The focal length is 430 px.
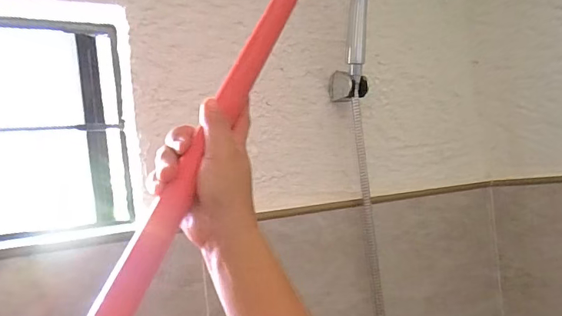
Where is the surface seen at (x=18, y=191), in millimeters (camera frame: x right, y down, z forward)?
(-361, 46, 616)

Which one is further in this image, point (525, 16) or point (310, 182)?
point (525, 16)

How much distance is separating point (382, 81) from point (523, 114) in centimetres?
28.0

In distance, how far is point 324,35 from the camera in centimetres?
72.5

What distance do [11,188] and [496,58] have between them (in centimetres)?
85.5

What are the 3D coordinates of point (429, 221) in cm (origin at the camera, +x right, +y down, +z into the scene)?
(26.9, 11.4, 76.4)

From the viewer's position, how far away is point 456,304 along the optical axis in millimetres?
783

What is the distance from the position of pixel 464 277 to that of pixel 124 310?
67.9cm

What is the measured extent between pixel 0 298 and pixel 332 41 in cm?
59.5

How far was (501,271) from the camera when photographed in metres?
0.835

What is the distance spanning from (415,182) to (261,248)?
0.543 m

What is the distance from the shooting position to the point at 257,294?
32.8 centimetres

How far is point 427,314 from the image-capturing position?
2.510 feet

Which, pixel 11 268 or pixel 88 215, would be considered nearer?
pixel 11 268

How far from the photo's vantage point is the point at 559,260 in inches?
28.43

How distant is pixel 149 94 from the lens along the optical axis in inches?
24.08

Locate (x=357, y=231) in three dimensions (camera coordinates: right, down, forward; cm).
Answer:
(12.6, 11.9, 69.6)

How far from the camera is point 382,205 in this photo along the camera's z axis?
2.308 feet

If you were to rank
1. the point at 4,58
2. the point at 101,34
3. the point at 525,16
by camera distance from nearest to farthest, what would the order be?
the point at 4,58, the point at 101,34, the point at 525,16

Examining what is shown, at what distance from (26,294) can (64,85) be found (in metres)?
0.300

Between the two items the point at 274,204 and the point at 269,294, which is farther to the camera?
the point at 274,204

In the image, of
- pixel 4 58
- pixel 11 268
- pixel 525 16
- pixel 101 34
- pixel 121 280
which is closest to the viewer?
pixel 121 280

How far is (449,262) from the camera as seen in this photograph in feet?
2.547
